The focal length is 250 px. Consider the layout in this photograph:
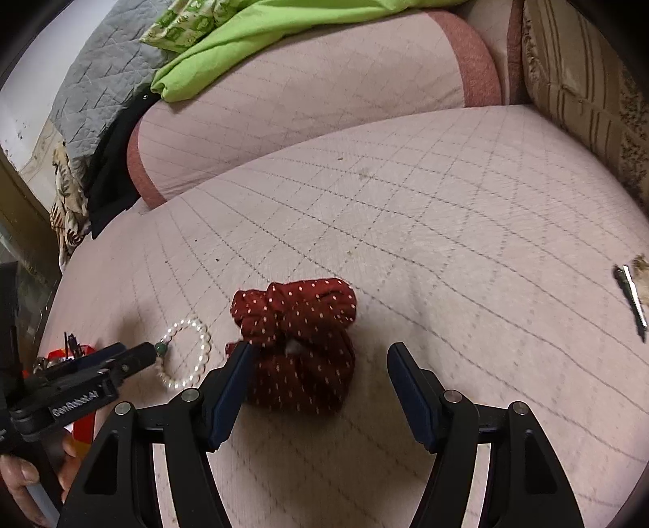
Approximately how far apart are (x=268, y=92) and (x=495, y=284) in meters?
0.397

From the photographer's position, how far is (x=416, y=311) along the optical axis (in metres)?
0.141

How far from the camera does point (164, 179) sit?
0.409 m

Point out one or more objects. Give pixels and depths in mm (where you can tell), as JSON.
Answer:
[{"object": "dark red dotted scrunchie", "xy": [300, 325], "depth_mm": 127}, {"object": "green cloth", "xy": [259, 36]}, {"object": "pale ornament", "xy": [632, 296]}]

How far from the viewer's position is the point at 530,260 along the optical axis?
126mm

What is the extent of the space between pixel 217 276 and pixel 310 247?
93 millimetres

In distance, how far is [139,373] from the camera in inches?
7.37

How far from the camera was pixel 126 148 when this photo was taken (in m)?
0.396

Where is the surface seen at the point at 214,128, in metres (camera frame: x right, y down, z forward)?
(-0.182, -0.261, 0.345)

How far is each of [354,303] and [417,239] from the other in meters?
0.070

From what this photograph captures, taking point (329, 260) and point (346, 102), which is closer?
point (329, 260)

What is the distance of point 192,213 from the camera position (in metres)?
0.321

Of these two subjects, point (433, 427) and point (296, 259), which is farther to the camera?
point (296, 259)

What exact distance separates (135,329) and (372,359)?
25.5 cm

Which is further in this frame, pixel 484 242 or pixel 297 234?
pixel 297 234

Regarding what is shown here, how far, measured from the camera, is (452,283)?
0.463 feet

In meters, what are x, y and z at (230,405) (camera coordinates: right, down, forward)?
(-0.033, 0.046, 0.079)

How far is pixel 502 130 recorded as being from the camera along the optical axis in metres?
0.216
